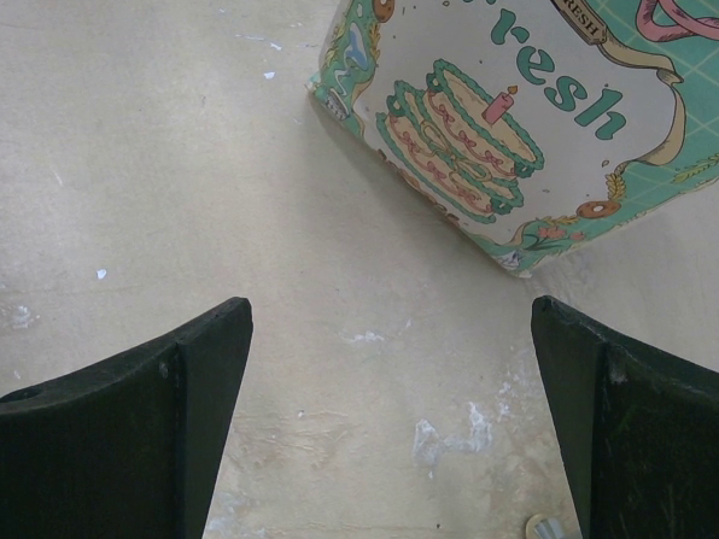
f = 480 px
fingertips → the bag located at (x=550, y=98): 4 in
